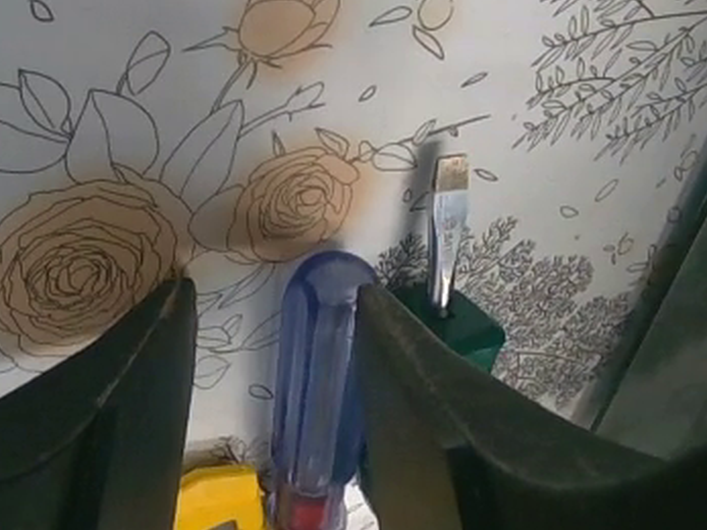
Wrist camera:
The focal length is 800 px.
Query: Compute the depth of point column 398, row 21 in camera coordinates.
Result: Its depth is about 13.7 centimeters.
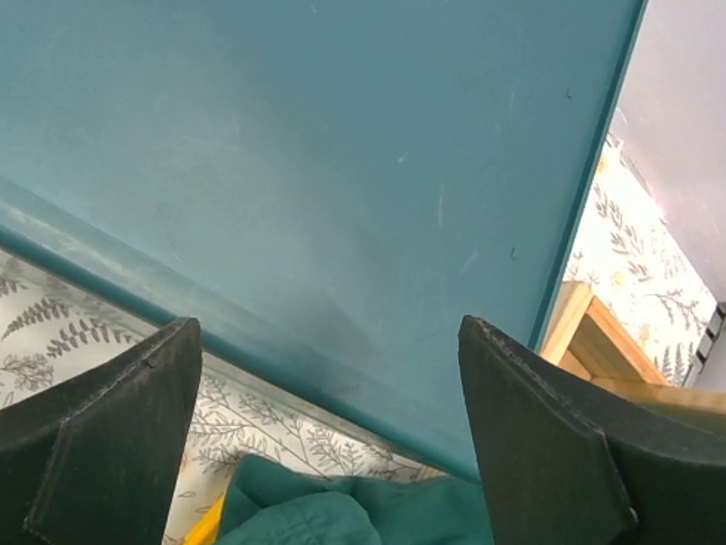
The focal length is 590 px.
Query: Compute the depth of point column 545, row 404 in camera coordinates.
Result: Its depth is about 9.2 centimeters.
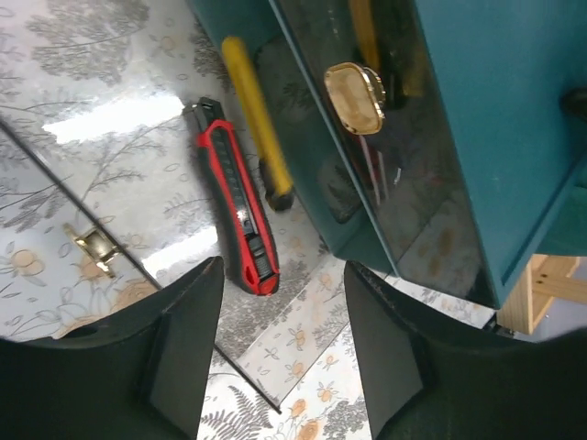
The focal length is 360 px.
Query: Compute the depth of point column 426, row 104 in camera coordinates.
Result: Its depth is about 16.8 centimeters.
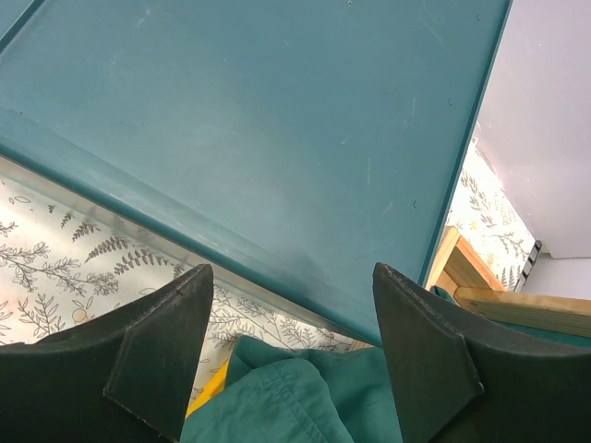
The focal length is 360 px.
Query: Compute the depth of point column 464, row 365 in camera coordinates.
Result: Its depth is about 7.0 centimeters.
